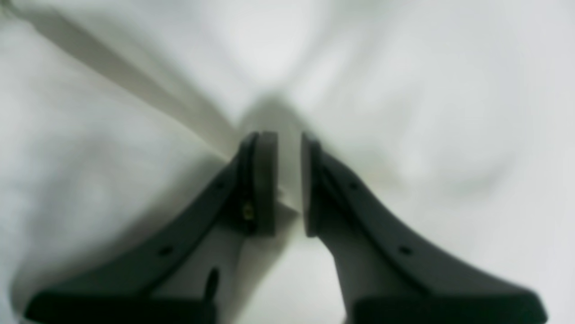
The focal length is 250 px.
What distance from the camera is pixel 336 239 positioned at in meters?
0.085

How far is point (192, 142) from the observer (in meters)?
0.125

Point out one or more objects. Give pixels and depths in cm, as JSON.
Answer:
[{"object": "T-shirt", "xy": [404, 112], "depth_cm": 12.8}]

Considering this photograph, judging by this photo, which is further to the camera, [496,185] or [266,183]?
[496,185]

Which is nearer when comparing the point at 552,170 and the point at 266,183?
the point at 266,183

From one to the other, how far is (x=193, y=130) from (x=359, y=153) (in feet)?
0.281

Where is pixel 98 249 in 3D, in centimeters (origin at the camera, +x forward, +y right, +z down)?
(12.3, -9.5, 4.4)

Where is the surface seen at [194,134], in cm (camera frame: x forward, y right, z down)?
(12.5, -4.7, -1.4)

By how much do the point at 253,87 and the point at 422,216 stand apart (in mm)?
110

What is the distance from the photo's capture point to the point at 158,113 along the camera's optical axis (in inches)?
4.88

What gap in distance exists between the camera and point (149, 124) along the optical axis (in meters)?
0.124

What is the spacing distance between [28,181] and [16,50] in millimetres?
66

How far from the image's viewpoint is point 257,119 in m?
0.126

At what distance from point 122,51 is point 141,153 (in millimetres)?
52

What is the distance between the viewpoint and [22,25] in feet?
0.399

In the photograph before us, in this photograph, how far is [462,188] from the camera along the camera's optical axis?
0.424ft

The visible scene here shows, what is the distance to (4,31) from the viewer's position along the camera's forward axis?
0.121 m
